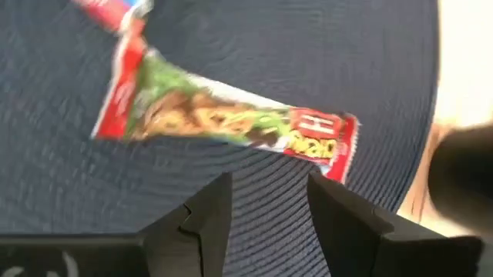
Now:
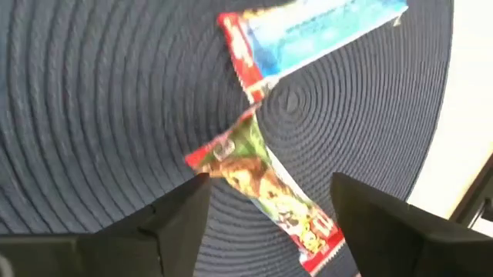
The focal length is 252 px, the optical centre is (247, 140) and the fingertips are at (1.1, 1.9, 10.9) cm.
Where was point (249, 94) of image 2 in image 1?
[125, 33]
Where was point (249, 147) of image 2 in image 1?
[161, 84]
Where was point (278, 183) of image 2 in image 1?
[218, 104]
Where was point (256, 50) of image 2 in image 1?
out of view
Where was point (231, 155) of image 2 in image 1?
[150, 102]
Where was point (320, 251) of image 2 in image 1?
[338, 153]
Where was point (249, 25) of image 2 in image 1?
out of view
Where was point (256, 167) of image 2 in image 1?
[181, 100]
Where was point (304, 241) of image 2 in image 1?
[304, 151]
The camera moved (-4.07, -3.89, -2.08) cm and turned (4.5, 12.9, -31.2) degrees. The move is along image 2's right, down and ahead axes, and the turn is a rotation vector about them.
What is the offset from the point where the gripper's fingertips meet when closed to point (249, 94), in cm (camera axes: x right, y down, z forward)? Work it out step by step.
In image 1: (125, 33)
Lens distortion: small
With the camera's turn undone = (125, 33) rotated by (-4.5, -12.9, 31.2) degrees = (134, -22)
Disparity in y = -22 - 94 = -116 px
Pixels from centre = -22 - 140 = -162 px
Depth = (focal length × move down - pixels from centre × move ahead) / disparity = (252 × (-3.89) - (-162) × (-2.08)) / (-116) = (-980.28 - 336.96) / (-116) = -1317.24 / (-116) = 11.4 cm
Right of the camera = (x - centre x) × depth / focal length = (249 - 247) × 11.4 / 252 = 0.1 cm
Down from the camera = (y - centre y) × depth / focal length = (94 - 140) × 11.4 / 252 = -2.1 cm
Offset = (right, down, depth) - fingertips = (0.1, -2.1, 11.4) - (1.1, 1.9, 10.9) = (-1.0, -4.0, 0.5) cm
Is that point where the fingertips would close? no
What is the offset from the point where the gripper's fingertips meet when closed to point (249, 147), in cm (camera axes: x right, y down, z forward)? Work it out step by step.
In image 1: (161, 84)
Lens distortion: small
With the camera's turn undone = (161, 84) rotated by (-4.5, -12.9, 31.2) degrees = (138, 45)
Disparity in x = 138 - 249 = -111 px
Pixels from centre = 138 - 247 = -109 px
Depth = (focal length × move right - pixels from centre × move ahead) / disparity = (252 × (-4.07) - (-109) × (-2.08)) / (-111) = (-1025.64 - 226.72) / (-111) = -1252.36 / (-111) = 11.3 cm
Right of the camera = (x - centre x) × depth / focal length = (249 - 247) × 11.3 / 252 = 0.1 cm
Down from the camera = (y - centre y) × depth / focal length = (147 - 140) × 11.3 / 252 = 0.3 cm
Offset = (right, down, depth) - fingertips = (0.1, 0.3, 11.3) - (1.1, 1.9, 10.9) = (-1.0, -1.6, 0.4) cm
Is that point where the fingertips would close? maybe
